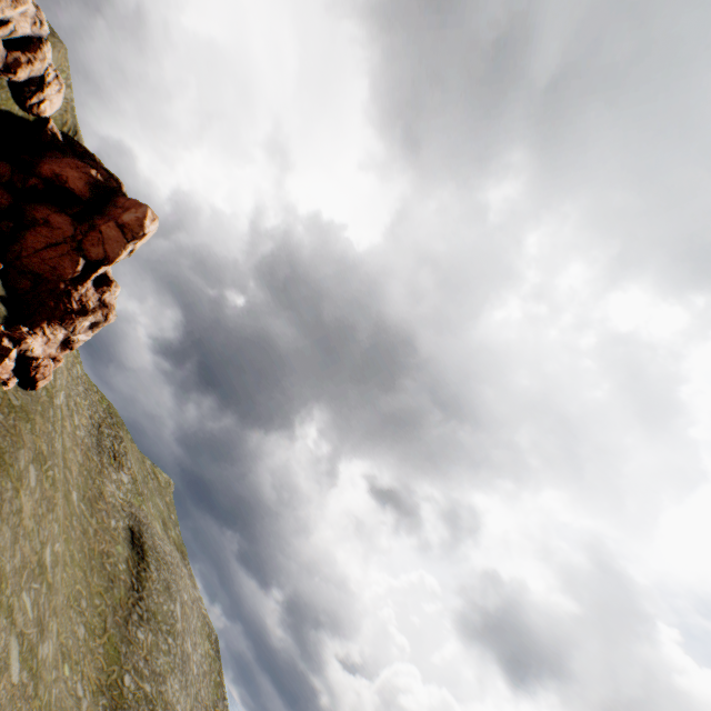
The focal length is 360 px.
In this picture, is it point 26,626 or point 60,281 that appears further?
point 60,281

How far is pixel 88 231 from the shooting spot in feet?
64.0

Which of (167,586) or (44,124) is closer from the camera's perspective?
(44,124)

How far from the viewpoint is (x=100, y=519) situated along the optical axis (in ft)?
95.6

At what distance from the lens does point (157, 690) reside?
2392cm

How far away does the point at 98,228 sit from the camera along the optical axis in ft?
64.8

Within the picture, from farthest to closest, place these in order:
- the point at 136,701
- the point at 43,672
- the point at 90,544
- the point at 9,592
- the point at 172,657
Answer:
the point at 172,657 > the point at 90,544 > the point at 136,701 > the point at 43,672 > the point at 9,592

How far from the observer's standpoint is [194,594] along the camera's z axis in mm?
48375

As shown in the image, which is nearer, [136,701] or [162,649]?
[136,701]

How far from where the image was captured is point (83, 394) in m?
37.2

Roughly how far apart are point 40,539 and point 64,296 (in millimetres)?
12445

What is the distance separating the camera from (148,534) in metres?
35.3

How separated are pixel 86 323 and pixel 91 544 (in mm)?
17015

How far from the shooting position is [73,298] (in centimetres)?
2030

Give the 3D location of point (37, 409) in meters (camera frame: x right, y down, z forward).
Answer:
(-15.40, 2.61, 17.20)

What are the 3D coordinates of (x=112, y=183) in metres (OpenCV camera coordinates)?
(-15.03, -10.63, 22.02)

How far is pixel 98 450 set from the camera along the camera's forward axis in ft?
113

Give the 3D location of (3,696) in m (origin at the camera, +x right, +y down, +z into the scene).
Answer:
(-11.63, 11.26, 11.76)

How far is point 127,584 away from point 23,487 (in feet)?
59.7

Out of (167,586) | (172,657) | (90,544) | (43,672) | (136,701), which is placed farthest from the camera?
(167,586)

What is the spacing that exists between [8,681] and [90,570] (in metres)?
14.4

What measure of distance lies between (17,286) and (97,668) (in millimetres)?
21874

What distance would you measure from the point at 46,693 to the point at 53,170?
24619mm
